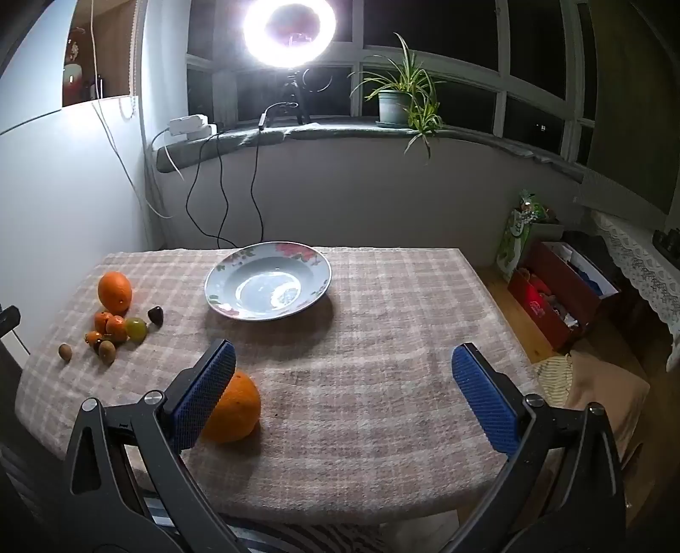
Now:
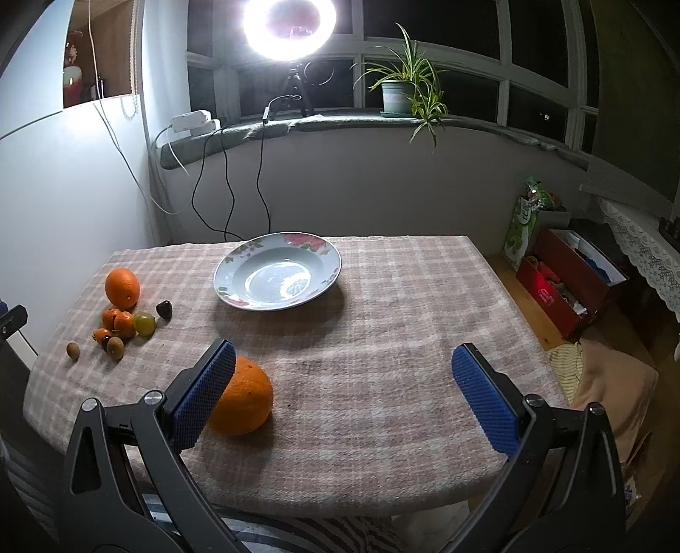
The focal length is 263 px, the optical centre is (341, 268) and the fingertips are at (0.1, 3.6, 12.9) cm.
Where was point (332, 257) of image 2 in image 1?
[322, 268]
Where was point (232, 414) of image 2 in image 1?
[221, 421]
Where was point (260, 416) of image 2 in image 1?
[248, 424]
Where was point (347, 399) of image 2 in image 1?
[333, 410]
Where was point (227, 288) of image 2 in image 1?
[218, 296]
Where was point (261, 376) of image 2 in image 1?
[249, 386]
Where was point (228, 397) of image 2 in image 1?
[220, 403]
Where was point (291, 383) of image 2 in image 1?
[279, 393]
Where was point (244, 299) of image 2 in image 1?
[234, 308]
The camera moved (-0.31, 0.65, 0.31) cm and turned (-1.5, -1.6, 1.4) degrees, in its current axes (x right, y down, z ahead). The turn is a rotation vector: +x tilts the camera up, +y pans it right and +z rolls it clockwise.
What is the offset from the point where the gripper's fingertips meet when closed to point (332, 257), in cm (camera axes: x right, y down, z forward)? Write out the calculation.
Same point in image 1: (322, 268)
Lens distortion: small
With the camera's turn undone = (322, 268) rotated by (1.5, 1.6, -1.4) degrees = (329, 261)
Parallax in y = 261 − 257 = 4 px, too small to triangulate
Depth ≈ 37.1 cm
Right of the camera = (x − centre x) × depth / focal length = (332 − 341) × 37.1 / 263 = -1.3 cm
Down from the camera = (y − centre y) × depth / focal length = (257 − 268) × 37.1 / 263 = -1.6 cm
Offset = (right, down, depth) − fingertips = (-1.3, -1.6, 37.1) − (0.1, 3.6, 12.9) = (-1.4, -5.2, 24.2) cm
If I closed now, would that point be between the fingertips? no
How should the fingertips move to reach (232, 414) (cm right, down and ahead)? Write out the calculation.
Same point in image 1: (221, 421)
Lens distortion: too large to triangulate
Depth ≈ 16.8 cm
Right of the camera ≈ -8.5 cm
Down from the camera ≈ 11.3 cm
Offset = (right, down, depth) − fingertips = (-8.5, 11.3, 16.8) − (0.1, 3.6, 12.9) = (-8.6, 7.7, 3.9) cm
If I closed now, would that point be between the fingertips? no
